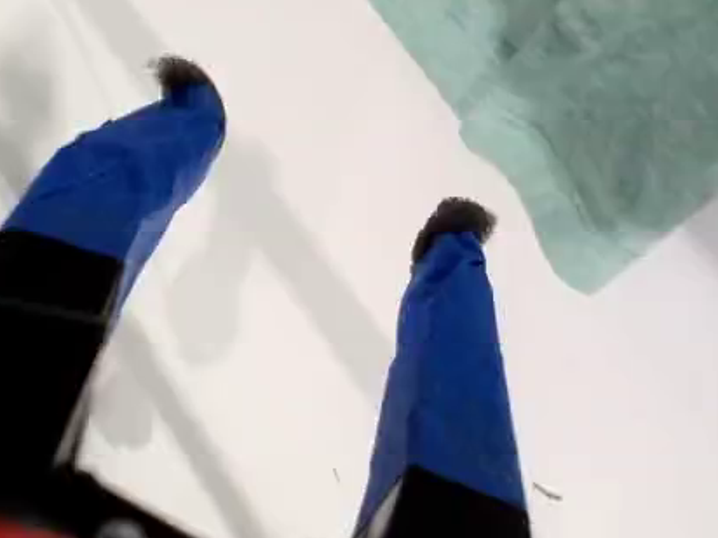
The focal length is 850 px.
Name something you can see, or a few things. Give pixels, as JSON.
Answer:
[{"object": "tshirt", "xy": [704, 44]}]

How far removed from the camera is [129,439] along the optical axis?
1.479 feet

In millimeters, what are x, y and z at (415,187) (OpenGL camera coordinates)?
(17, 25, -259)

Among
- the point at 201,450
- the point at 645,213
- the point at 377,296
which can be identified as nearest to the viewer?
the point at 645,213

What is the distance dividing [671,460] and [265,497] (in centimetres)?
21.1

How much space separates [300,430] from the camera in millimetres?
350

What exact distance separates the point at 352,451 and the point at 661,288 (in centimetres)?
15.9

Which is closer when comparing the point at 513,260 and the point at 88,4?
the point at 513,260

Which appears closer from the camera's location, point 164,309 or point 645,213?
point 645,213

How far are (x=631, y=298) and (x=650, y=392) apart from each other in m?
0.028

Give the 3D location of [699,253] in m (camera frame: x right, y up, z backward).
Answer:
(0.082, 0.004, -0.201)

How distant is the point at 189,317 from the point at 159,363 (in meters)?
0.043

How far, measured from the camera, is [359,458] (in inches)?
13.06

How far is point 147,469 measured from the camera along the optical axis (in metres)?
0.452

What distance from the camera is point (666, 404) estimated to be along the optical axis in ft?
0.735

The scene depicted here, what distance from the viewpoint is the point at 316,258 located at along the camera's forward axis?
0.301 meters

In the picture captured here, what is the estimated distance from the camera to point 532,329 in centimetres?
24.4

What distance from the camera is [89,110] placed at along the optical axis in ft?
1.231
